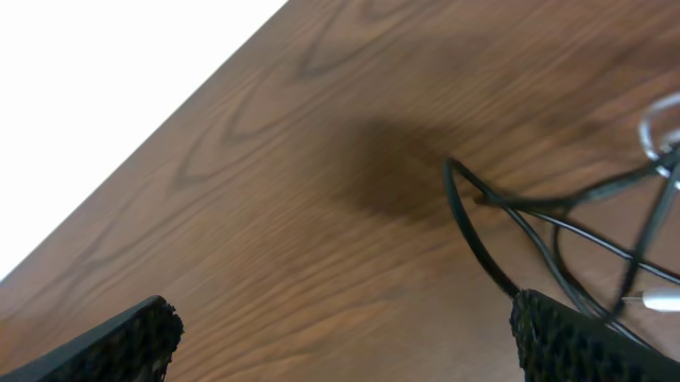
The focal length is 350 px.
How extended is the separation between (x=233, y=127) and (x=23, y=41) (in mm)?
198

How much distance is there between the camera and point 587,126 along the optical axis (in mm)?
242

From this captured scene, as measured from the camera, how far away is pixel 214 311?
13.74 inches

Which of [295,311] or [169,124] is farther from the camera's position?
[169,124]

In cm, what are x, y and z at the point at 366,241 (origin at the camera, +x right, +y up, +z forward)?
(2.0, -4.2, 29.5)

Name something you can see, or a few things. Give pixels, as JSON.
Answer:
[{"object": "black cables", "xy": [531, 227]}, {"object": "white cable", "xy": [645, 132]}]

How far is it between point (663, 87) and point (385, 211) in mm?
208

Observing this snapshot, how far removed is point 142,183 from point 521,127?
0.44 meters

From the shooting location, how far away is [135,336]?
0.253 feet

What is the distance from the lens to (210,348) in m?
0.34

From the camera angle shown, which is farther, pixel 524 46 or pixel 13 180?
pixel 13 180

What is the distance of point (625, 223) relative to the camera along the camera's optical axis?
221mm

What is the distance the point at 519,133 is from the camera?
0.856ft

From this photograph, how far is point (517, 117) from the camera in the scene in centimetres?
26.4

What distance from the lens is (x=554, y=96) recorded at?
0.26m

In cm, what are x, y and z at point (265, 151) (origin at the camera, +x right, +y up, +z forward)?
(-8.3, 4.3, 36.7)

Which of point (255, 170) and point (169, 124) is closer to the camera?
point (255, 170)

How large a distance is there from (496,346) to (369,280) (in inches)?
4.07
